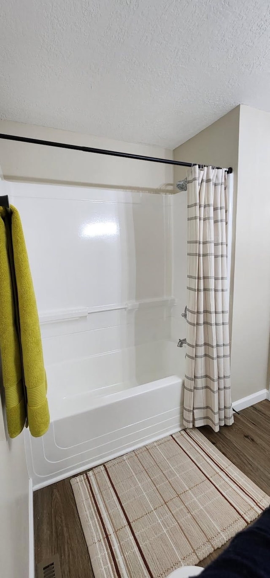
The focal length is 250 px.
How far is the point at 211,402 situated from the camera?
1.89 metres

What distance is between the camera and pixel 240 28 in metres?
1.17

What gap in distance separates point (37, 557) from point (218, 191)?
7.32 ft

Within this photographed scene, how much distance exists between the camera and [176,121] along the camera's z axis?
1978 mm

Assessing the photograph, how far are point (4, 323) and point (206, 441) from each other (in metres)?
1.72

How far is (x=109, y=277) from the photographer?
91.7 inches

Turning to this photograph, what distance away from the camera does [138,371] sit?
8.30 feet

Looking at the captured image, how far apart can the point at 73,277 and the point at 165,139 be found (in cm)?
149

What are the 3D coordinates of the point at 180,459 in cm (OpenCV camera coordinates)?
(30, 114, 169)

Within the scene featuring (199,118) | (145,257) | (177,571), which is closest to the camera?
(177,571)

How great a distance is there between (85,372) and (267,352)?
1.65m

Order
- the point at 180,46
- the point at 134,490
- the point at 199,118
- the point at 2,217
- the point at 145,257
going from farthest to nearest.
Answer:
the point at 145,257, the point at 199,118, the point at 134,490, the point at 180,46, the point at 2,217

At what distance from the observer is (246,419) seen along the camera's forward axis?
2.05 m

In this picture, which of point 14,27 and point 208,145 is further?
point 208,145

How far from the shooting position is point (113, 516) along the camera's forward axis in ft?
4.43

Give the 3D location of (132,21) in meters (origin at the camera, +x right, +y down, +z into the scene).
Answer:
(-0.01, -1.17, 1.11)

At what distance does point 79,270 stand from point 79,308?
335 mm

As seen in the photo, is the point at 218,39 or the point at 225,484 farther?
the point at 225,484

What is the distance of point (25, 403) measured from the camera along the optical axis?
2.95 ft

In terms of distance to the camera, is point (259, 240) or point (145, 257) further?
point (145, 257)

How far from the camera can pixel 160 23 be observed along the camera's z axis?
1.12m

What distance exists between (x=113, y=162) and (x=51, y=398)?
83.3 inches

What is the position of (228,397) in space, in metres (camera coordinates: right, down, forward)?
(0.71, 0.81, 1.91)
